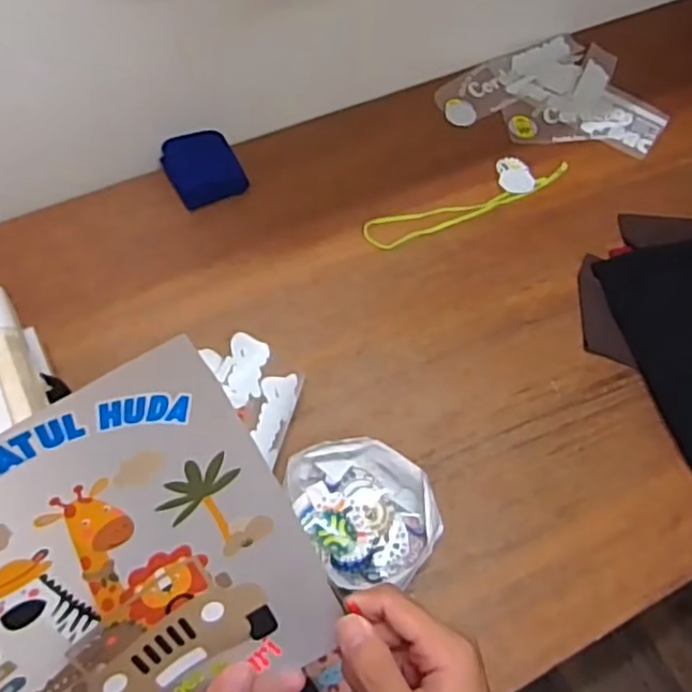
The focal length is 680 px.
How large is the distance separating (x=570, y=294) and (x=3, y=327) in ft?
2.57

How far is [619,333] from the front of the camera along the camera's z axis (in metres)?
1.01

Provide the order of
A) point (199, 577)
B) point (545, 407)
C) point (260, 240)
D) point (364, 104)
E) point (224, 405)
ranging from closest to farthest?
point (224, 405), point (199, 577), point (545, 407), point (260, 240), point (364, 104)

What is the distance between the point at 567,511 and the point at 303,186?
636 millimetres

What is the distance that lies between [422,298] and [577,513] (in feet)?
1.22

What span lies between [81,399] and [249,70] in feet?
3.21

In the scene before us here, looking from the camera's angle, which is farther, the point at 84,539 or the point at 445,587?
the point at 445,587

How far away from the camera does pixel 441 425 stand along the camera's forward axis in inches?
36.44

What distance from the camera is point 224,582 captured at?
1.055 feet

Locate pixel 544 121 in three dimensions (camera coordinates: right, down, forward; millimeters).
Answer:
(357, -403, 1222)

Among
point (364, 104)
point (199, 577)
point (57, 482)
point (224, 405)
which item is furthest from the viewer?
point (364, 104)

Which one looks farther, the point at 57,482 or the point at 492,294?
the point at 492,294

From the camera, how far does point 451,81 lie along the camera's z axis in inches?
49.81

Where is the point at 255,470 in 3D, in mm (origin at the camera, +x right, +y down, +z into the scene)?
(-41, 57, 310)

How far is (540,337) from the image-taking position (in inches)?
39.79

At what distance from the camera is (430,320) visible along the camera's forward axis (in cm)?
100.9

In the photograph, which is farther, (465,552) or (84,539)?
(465,552)

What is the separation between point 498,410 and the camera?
3.103 ft

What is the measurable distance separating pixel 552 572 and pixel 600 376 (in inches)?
11.70

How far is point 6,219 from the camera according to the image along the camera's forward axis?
1.08 m

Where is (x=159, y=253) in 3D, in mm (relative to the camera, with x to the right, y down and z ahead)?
(-285, -141, 1035)

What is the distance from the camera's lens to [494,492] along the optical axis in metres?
0.89

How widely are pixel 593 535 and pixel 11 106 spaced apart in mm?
1003
